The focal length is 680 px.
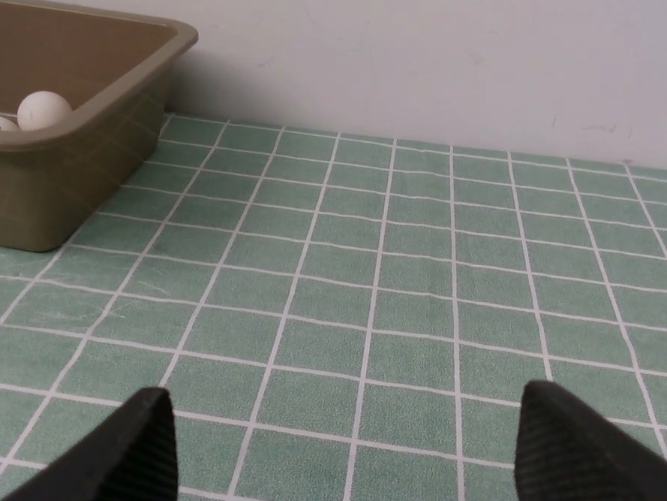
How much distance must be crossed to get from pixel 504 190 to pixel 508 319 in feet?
0.54

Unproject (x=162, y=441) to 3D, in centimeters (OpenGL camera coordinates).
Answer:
(-2.7, -3.0, -10.6)

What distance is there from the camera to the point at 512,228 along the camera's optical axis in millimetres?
484

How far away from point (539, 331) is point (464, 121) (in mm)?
248

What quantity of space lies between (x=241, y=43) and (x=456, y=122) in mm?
192

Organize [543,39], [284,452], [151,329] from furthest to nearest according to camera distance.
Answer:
1. [543,39]
2. [151,329]
3. [284,452]

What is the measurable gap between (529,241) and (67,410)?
1.026ft

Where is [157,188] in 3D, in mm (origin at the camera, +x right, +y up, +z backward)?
(-128, 45, -492)

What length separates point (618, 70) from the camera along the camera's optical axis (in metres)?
0.54

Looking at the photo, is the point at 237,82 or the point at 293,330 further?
the point at 237,82

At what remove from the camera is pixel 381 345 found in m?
0.37

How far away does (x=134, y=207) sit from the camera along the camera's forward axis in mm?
467

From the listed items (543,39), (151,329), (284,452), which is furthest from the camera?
(543,39)

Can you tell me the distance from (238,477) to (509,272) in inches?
9.01

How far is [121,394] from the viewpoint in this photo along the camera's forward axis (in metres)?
0.32

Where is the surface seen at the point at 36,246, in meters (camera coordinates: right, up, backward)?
(-0.178, 0.002, -0.408)

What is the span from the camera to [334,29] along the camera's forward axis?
0.55 metres

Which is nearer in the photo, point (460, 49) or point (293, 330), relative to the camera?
point (293, 330)

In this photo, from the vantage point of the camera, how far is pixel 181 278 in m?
0.40

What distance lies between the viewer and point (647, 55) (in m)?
0.53

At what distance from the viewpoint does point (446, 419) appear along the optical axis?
1.075 ft

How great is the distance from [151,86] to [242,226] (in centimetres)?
11.6

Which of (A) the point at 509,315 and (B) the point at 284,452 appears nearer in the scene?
(B) the point at 284,452
